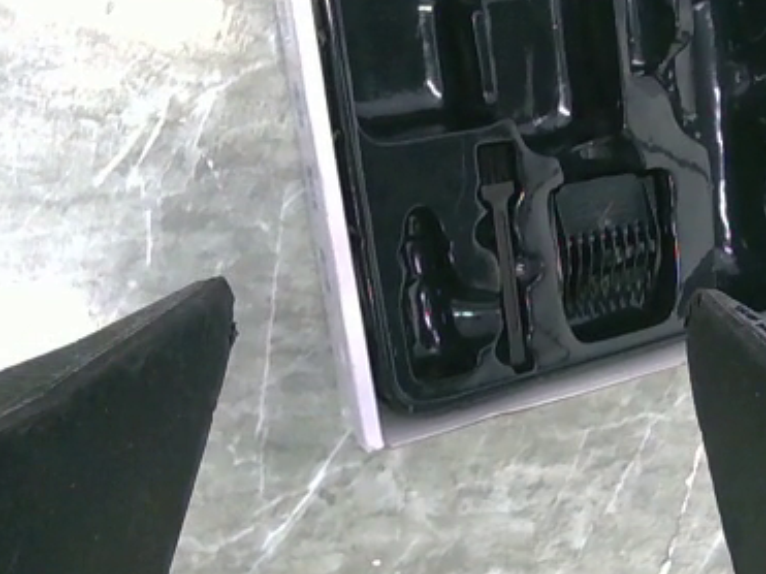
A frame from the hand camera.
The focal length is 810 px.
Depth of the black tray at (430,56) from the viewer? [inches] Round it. Approximately 12 inches.
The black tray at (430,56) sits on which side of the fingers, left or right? Left.
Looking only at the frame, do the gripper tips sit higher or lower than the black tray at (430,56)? Lower.
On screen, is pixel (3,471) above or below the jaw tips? Below.
